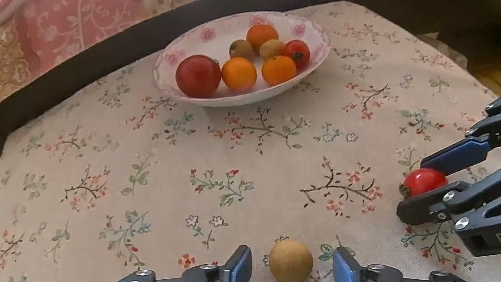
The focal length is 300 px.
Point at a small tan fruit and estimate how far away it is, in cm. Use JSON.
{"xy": [290, 261], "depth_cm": 14.6}
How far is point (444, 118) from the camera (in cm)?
24.2
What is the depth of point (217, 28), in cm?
32.0
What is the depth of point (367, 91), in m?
0.271
